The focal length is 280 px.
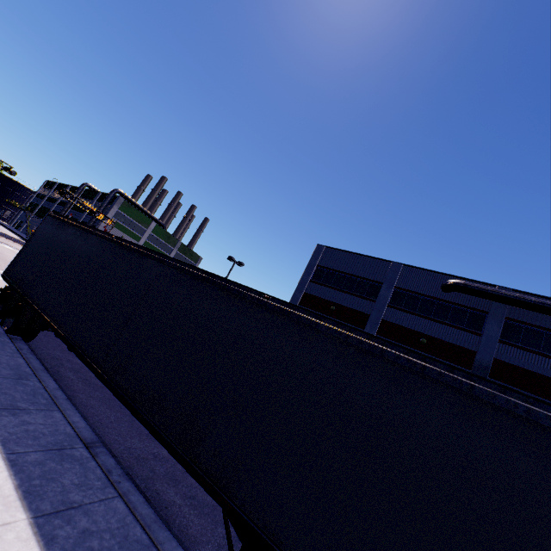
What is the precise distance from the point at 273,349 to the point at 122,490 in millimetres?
3295

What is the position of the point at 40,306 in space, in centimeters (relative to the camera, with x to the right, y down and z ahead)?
(-659, 86, 774)

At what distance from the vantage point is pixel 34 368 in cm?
672

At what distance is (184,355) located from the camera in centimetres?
492

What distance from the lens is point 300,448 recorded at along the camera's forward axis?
11.6 ft

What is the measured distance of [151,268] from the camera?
6.39m

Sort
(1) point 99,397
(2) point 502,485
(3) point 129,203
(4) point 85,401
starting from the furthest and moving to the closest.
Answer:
(3) point 129,203
(1) point 99,397
(4) point 85,401
(2) point 502,485

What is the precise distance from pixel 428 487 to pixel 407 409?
74 cm

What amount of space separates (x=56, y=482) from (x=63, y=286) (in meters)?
5.38

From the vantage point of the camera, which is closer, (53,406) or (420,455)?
(420,455)

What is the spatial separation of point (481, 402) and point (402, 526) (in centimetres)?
153

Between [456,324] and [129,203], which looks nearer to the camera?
[456,324]

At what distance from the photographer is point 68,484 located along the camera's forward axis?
402 centimetres

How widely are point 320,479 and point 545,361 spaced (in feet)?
77.8

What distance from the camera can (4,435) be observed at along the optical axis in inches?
170

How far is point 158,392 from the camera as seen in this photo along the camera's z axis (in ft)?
15.8

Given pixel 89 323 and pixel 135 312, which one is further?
pixel 89 323

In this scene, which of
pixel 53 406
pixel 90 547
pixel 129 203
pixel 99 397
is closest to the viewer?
pixel 90 547

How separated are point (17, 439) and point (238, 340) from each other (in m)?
3.78

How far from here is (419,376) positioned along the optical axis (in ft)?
10.9

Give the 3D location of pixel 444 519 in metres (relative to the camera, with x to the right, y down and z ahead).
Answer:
(1.67, 2.42, 2.73)

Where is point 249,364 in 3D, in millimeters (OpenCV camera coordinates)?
(-411, 1396, 4316)

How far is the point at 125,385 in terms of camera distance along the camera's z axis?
520cm
